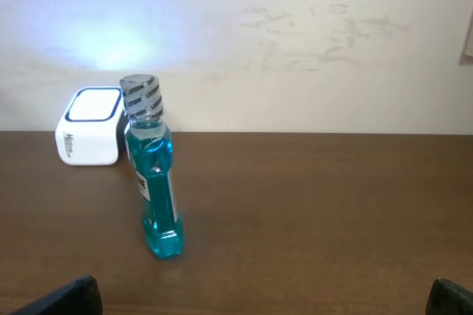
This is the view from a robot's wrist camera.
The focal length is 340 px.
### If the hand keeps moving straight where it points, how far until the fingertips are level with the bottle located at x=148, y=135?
roughly 0.193 meters

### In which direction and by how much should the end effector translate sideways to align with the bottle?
left 0.095 meters

